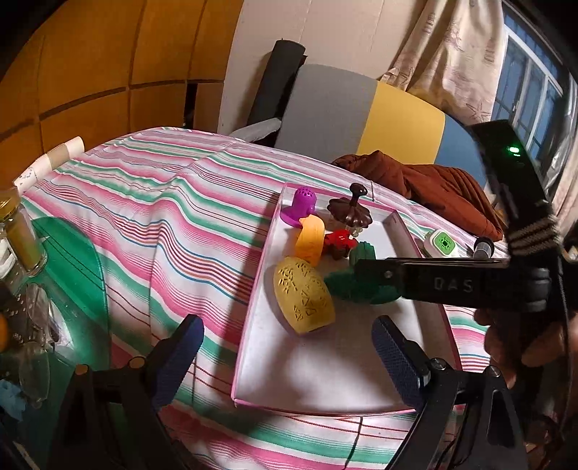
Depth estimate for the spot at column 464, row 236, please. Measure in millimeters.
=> around 436 millimeters
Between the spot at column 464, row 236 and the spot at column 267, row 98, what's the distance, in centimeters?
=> around 107.5 centimeters
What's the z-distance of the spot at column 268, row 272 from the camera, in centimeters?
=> around 22.1 centimeters
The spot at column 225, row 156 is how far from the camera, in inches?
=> around 16.8 inches
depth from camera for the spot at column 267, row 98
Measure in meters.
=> around 0.949 meters
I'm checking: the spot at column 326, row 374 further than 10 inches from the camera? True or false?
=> false
